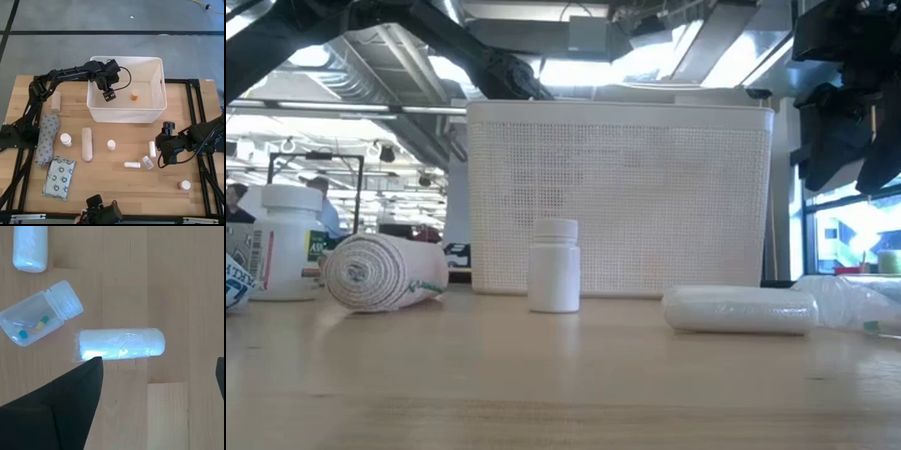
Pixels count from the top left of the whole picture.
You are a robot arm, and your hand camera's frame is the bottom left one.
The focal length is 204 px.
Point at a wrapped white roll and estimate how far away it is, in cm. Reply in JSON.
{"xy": [121, 343], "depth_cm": 18.3}
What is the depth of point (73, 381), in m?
0.08
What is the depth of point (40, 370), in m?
0.18
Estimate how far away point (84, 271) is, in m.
0.20
